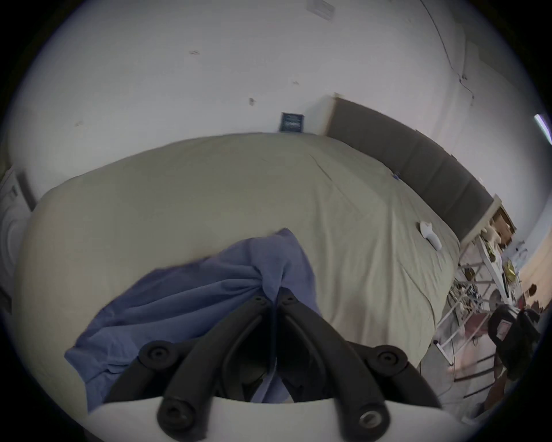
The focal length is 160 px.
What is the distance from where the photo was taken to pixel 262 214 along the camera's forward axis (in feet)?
1.202

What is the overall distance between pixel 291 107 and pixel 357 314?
1.111 metres

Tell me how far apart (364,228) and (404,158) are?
0.573 meters

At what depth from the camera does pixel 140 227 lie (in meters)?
0.277

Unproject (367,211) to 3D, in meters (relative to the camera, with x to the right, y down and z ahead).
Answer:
(0.283, -0.031, 0.457)

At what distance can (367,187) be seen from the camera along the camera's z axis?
1.846 ft

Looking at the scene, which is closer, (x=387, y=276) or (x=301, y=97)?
(x=387, y=276)

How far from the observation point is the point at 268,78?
68.2 cm

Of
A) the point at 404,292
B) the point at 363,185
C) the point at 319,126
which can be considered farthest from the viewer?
the point at 319,126

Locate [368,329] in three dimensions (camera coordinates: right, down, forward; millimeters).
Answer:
(163, 192, 218)

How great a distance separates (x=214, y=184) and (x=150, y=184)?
203mm

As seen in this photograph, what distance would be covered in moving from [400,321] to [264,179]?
0.506m

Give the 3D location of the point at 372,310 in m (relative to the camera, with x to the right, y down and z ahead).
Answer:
(0.183, 0.169, 0.246)

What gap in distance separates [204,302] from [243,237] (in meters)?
0.151

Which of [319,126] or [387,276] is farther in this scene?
[319,126]

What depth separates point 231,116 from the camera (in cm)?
75.8

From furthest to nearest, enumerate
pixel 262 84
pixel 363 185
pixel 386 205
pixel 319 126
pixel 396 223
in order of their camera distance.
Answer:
pixel 319 126
pixel 262 84
pixel 363 185
pixel 386 205
pixel 396 223

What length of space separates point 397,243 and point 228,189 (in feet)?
1.633

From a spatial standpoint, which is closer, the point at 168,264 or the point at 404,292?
the point at 168,264

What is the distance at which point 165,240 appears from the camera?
0.271 m

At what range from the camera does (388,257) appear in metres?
0.344

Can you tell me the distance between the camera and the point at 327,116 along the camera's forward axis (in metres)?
0.961

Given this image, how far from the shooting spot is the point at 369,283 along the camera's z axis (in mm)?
288
